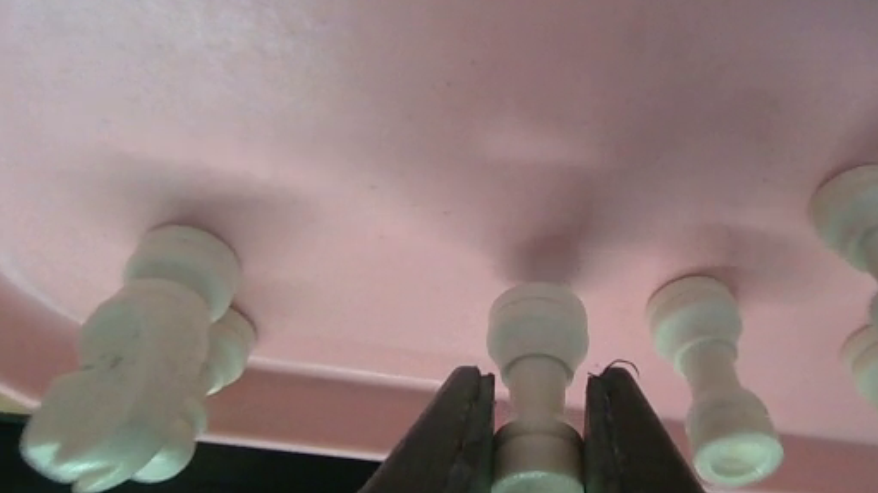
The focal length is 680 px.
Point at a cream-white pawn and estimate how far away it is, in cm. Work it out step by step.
Position in the image: (695, 316)
Opposite edges: (680, 279), (748, 483)
Size in pixels = sqrt((748 - 680)^2 + (483 - 279)^2) = 215 px
True size: about 3.4 cm
Depth = focal length * true size / size in pixels = 680 * 3.4 / 215 = 10.8 cm
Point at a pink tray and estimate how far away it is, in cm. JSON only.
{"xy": [439, 31], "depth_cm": 9.1}
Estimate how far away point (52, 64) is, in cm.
9.1
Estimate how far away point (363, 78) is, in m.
0.095
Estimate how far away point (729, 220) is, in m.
0.113
